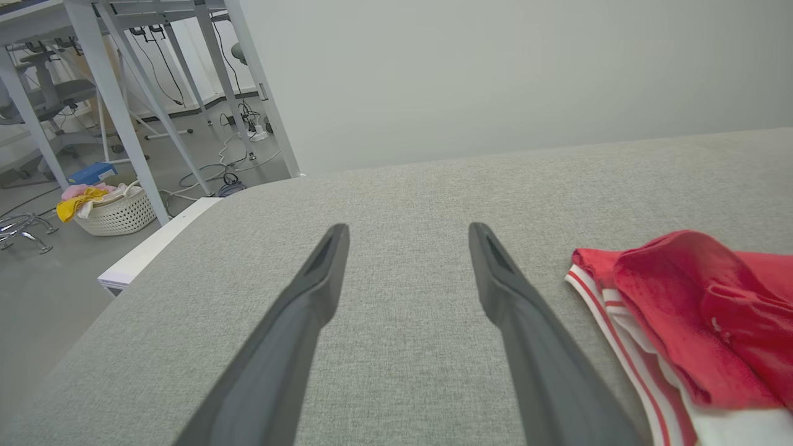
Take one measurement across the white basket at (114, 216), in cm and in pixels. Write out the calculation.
True size ~ 12.7 cm
Edge pixels: (107, 203), (125, 233)
Apparent size = sqrt((125 - 107)**2 + (233 - 203)**2) = 35 px
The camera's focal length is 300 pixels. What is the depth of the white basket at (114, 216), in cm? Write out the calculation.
Distance = focal length * true size / apparent size = 300 * 12.7 / 35 = 108.9 cm
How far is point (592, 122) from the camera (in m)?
0.601
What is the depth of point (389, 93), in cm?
60.7
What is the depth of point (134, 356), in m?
0.236
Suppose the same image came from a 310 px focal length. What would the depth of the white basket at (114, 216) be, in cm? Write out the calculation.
Distance = focal length * true size / apparent size = 310 * 12.7 / 35 = 112.5 cm
